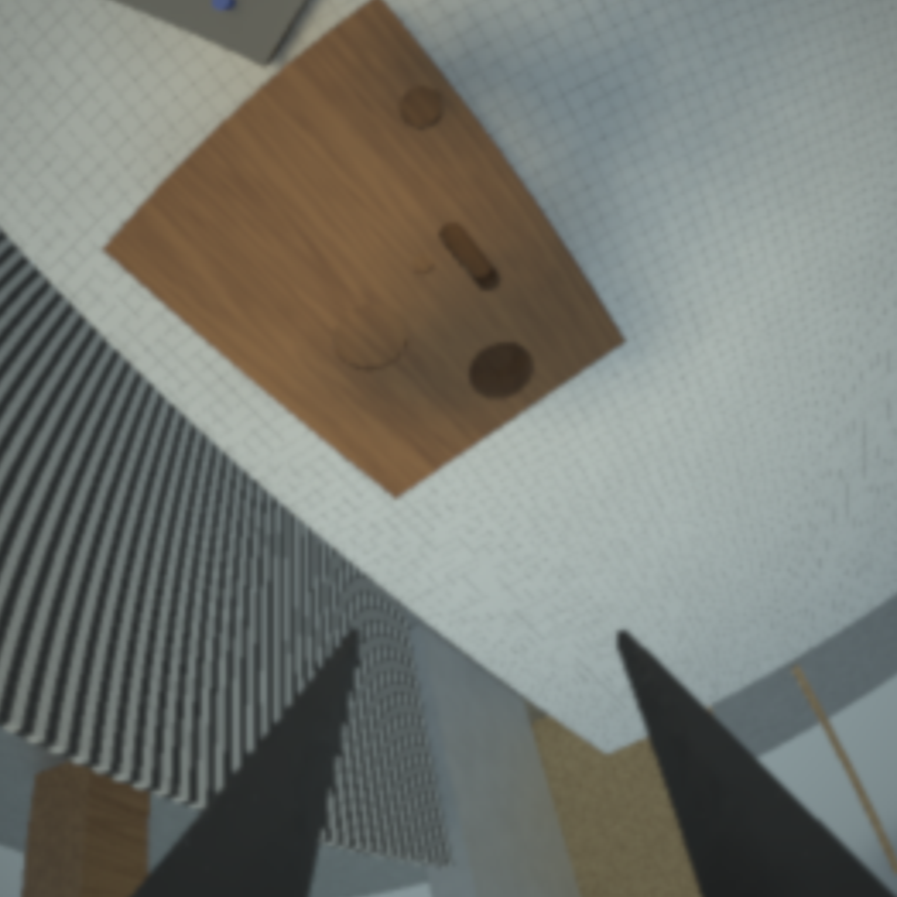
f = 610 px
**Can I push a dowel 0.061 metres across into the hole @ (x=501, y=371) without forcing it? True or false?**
False

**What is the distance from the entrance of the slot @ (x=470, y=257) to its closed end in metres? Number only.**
0.019

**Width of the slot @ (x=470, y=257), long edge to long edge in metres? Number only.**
0.012

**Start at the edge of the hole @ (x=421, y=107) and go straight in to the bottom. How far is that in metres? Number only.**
0.009

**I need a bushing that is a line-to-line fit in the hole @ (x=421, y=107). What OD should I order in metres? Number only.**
0.019

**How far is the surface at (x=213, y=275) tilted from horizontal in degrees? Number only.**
0

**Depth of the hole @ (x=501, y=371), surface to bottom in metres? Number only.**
0.029

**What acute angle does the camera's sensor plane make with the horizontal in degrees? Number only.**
40

